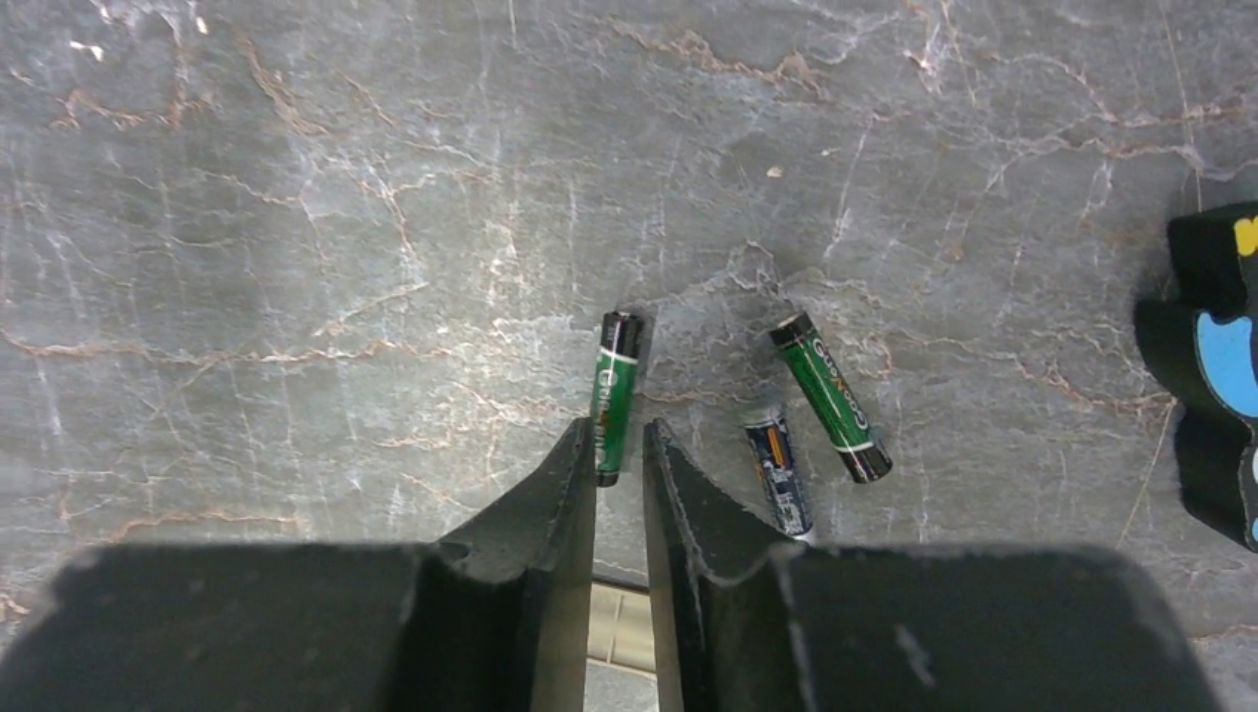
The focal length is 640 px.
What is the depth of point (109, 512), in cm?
19.3
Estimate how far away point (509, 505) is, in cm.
9.4
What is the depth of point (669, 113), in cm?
14.7
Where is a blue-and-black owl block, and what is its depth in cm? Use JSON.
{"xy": [1194, 330], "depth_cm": 12.3}
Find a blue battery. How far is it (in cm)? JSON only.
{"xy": [761, 419], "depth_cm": 14.9}
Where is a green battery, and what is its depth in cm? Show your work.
Position in the image: (797, 340)
Edges: (786, 321), (877, 479)
Apparent size = √((877 − 786)² + (479 − 321)²) = 182 px
Physical size ≈ 4.2 cm
Distance from the camera = focal length × physical size / apparent size = 640 × 4.2 / 182 = 14.8 cm
